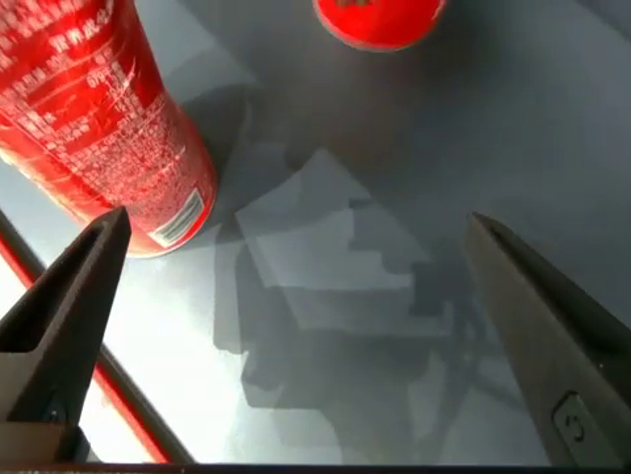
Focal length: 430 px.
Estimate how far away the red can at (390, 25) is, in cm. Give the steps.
True size ≈ 5.9 cm
Opposite edges: (325, 25), (434, 25)
Size in pixels = 434 - 325 = 109 px
Depth = focal length * true size / size in pixels = 430 * 5.9 / 109 = 23.3 cm
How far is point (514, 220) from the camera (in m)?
0.21
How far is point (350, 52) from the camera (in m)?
0.24
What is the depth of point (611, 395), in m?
0.07
